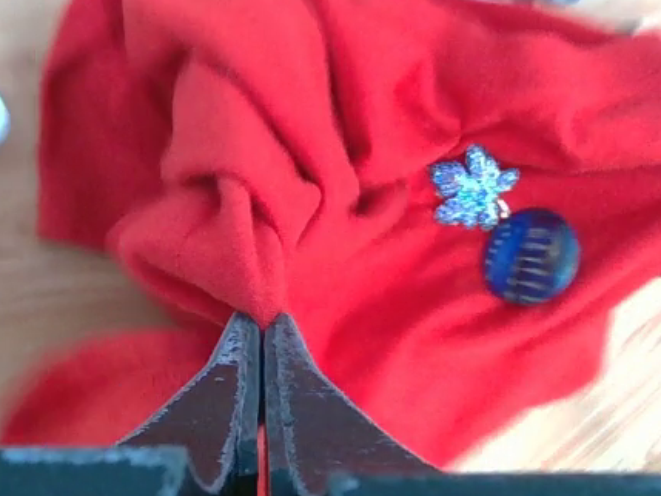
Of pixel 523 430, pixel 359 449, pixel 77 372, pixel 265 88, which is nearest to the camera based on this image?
pixel 359 449

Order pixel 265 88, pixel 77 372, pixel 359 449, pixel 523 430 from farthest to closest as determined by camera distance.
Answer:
pixel 523 430, pixel 77 372, pixel 265 88, pixel 359 449

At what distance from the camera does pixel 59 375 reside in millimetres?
251

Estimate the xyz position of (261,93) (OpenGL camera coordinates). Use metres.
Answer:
(-0.024, 0.053, -0.228)

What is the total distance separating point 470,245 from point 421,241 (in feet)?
0.070

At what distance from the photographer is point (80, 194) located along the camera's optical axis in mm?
269

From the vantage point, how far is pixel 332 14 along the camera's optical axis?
27.3cm

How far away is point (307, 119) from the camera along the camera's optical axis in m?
0.235

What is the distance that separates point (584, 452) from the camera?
469 mm

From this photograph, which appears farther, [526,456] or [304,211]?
[526,456]

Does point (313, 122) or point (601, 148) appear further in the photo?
point (601, 148)

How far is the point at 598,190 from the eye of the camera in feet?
0.922

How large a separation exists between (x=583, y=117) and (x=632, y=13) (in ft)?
1.013

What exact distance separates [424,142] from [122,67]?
5.04 inches

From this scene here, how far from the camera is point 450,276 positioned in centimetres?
29.2

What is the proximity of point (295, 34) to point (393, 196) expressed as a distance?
0.249 ft

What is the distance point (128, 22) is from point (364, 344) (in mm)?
160

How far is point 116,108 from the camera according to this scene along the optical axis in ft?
0.869

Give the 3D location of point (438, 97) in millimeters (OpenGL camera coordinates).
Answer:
(44, 63, -283)

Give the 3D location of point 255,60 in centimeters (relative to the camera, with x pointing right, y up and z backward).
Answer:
(-2.7, 6.5, -23.1)

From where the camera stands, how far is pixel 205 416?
0.085 metres

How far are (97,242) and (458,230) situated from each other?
15.6 cm
